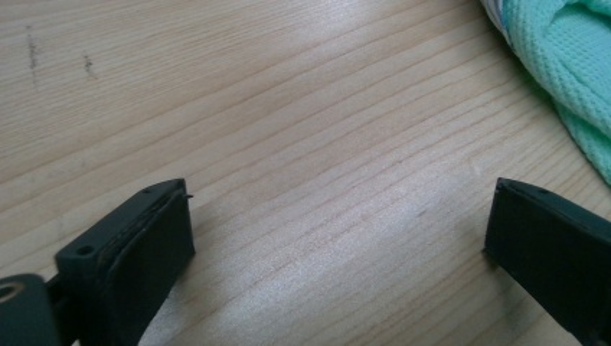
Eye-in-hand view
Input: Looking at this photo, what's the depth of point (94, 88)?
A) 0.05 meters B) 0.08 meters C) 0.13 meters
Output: C
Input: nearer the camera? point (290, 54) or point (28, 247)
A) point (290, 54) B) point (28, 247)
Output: B
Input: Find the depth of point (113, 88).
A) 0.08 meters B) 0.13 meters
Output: B
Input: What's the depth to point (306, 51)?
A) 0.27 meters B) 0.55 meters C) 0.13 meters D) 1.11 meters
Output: C
